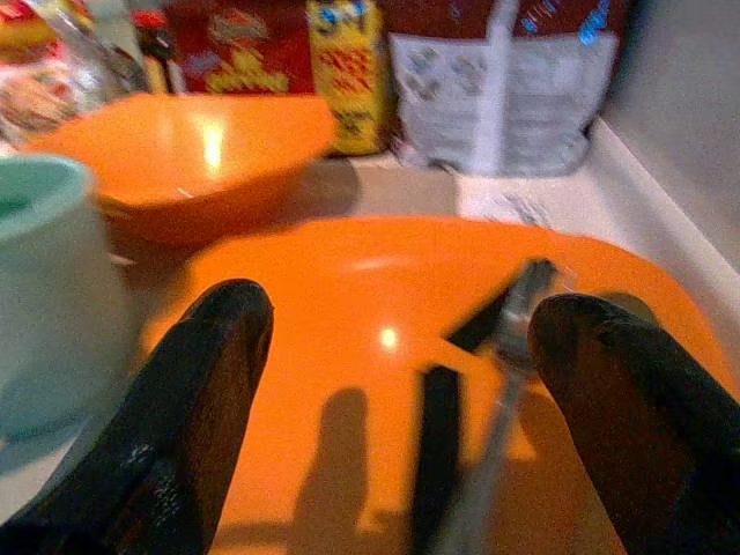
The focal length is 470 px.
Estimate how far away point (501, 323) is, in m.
0.20
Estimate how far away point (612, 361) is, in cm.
7.6
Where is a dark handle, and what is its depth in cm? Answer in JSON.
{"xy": [145, 491], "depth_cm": 5.3}
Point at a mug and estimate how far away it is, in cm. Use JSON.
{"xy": [65, 317], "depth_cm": 16.0}
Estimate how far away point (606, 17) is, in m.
0.29
